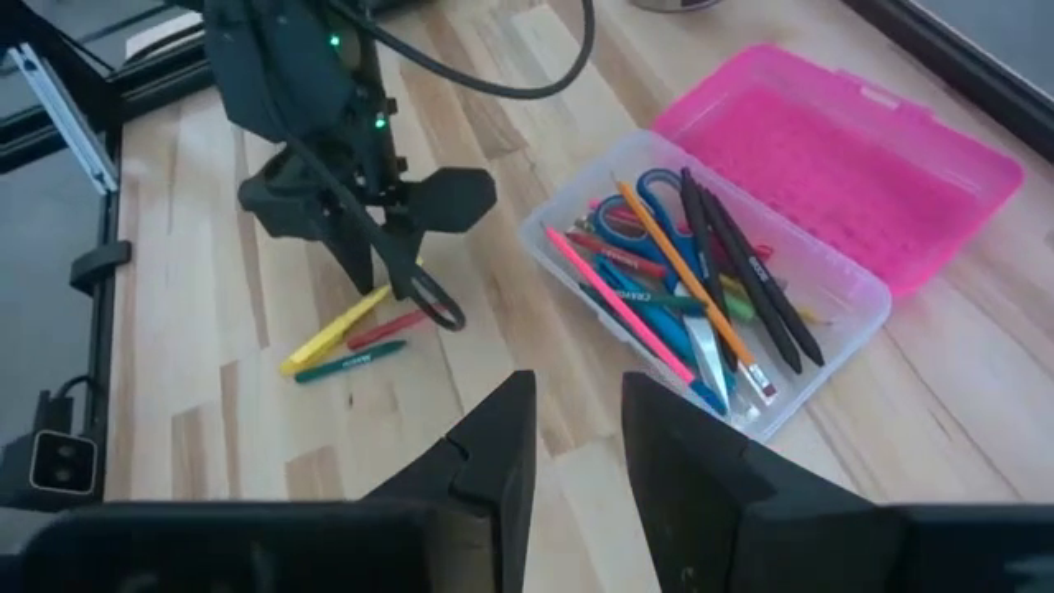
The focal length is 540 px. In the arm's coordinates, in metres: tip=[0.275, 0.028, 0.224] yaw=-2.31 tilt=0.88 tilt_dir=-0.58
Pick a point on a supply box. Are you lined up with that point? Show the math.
Supply box: pixel (708, 313)
Spot straight below the gripper: (621, 525)
Error right in the picture ≈ 0.067 m
Error up in the picture ≈ 0.124 m
Picture right, in the arm's axes = (cos(yaw), sin(yaw)) = (cos(-2.31), sin(-2.31)) = (-0.674, -0.739)
Picture up, in the arm's axes = (-sin(yaw), cos(yaw)) = (0.739, -0.674)
Move = error right × picture right + error up × picture up = 0.067 × (-0.674, -0.739) + 0.124 × (0.739, -0.674) = (0.046, -0.133) m
Goal = tip + move = (0.275, 0.028) + (0.046, -0.133) = (0.321, -0.105) m
Distance to move = √(0.046² + (-0.133)²) = 0.141 m
Lined up (within 0.02 m)? 0.141 ≥ 0.02, so no
